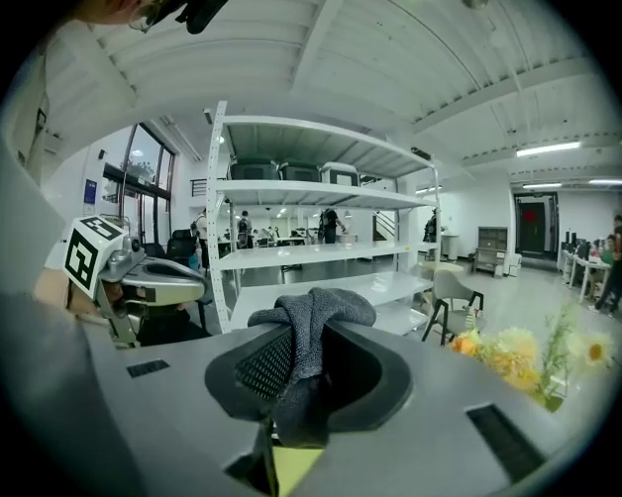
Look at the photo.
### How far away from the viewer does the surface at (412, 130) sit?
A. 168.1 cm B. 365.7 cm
A

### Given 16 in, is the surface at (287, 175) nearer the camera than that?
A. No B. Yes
A

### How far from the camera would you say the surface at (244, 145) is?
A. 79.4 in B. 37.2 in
B

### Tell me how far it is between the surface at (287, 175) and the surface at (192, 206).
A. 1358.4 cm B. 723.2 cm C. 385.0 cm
B

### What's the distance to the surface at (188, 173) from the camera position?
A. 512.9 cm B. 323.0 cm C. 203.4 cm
A

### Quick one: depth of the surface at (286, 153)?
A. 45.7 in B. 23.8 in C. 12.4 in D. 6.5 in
A

